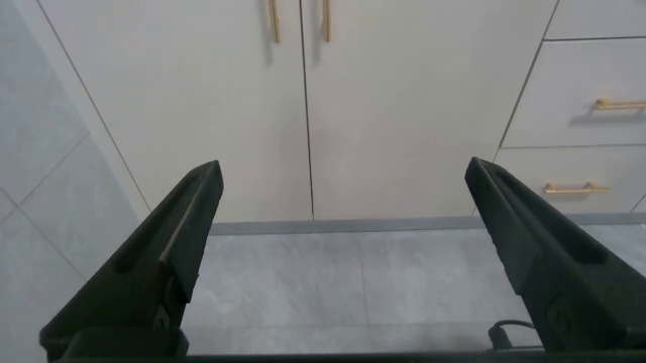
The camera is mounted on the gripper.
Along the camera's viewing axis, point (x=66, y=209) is 567 millimeters out.
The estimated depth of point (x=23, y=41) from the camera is 490 millimeters.
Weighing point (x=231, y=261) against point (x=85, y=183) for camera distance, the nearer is point (x=85, y=183).
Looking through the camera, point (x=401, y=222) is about 939 millimeters away.
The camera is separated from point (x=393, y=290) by 831 millimeters.
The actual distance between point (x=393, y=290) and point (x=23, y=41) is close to 881 millimeters.
